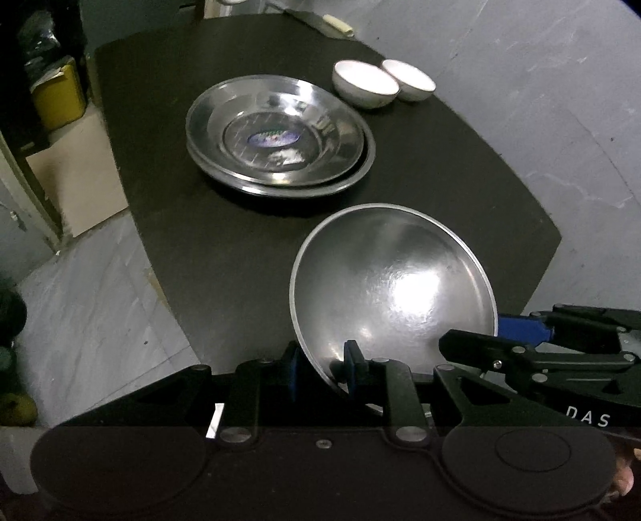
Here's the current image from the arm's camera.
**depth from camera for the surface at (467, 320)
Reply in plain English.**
As far as I can tell, the surface at (467, 320) is 181 millimetres from the camera.

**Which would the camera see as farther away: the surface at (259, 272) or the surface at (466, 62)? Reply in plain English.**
In terms of distance to the camera, between the surface at (259, 272) and the surface at (466, 62) the larger belongs to the surface at (466, 62).

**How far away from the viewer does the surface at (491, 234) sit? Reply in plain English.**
The distance between the camera and the surface at (491, 234) comes out to 298 millimetres.

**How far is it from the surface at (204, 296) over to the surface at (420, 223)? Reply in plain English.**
Between the surface at (204, 296) and the surface at (420, 223), the distance is 155 millimetres.

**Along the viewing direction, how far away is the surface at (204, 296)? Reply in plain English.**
The depth of the surface at (204, 296) is 190 millimetres.

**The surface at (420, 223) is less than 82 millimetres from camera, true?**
nope

